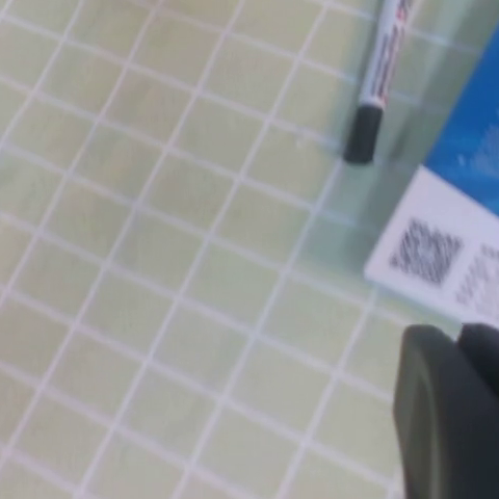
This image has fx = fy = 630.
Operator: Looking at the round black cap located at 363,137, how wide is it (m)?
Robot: approx. 0.015 m
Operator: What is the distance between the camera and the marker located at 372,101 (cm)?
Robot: approx. 36.0 cm
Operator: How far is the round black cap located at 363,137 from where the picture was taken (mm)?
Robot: approx. 348 mm
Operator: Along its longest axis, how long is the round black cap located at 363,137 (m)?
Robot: approx. 0.032 m
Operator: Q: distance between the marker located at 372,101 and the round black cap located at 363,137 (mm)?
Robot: approx. 28 mm
